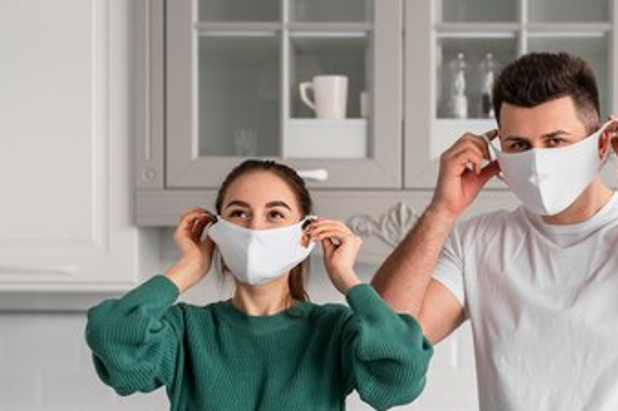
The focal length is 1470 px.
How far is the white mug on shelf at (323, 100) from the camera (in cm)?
354.5
